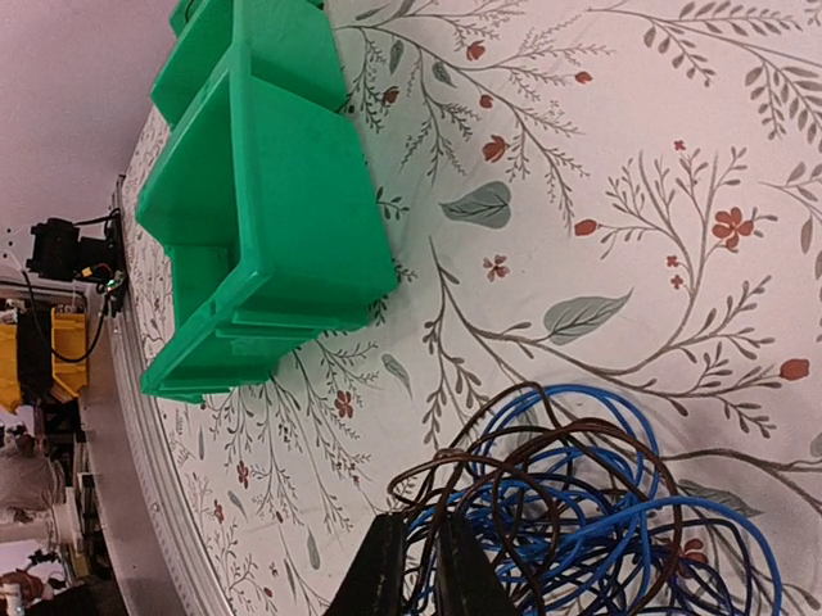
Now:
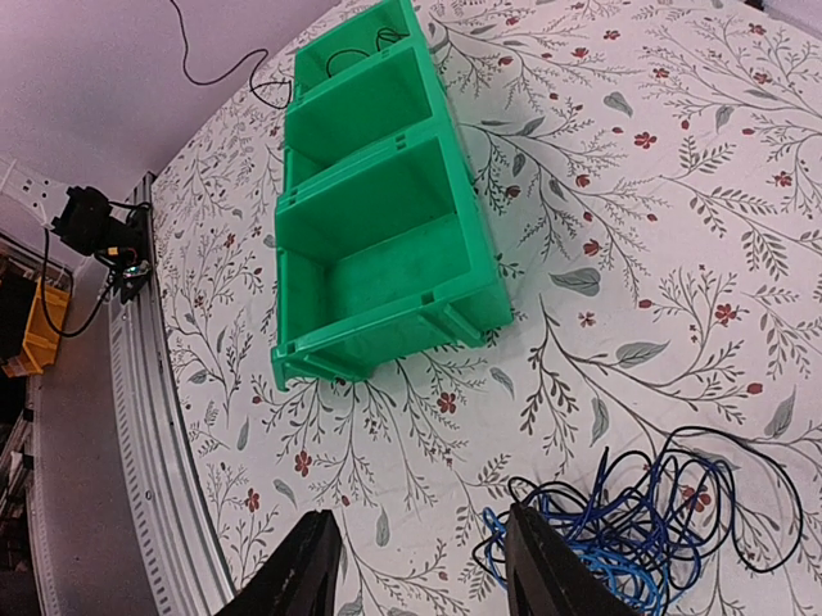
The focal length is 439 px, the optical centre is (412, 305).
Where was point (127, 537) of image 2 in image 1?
[156, 545]
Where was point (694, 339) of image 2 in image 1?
[677, 282]
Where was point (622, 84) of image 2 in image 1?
out of view
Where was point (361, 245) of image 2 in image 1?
hidden
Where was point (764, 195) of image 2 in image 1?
[772, 3]
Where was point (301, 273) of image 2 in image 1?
[194, 267]
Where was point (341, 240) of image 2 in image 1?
[220, 218]
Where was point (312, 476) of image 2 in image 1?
[252, 488]
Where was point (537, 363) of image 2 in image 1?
[435, 345]
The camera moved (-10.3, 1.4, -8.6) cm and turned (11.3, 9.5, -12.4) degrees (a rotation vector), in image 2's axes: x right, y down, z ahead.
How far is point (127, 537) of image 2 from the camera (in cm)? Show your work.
In image 1: (156, 545)
Lens distortion: too large to triangulate
Estimated depth ≈ 37.2 cm
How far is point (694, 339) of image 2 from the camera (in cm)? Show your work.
In image 1: (677, 282)
Lens distortion: too large to triangulate
Estimated depth ≈ 21.6 cm
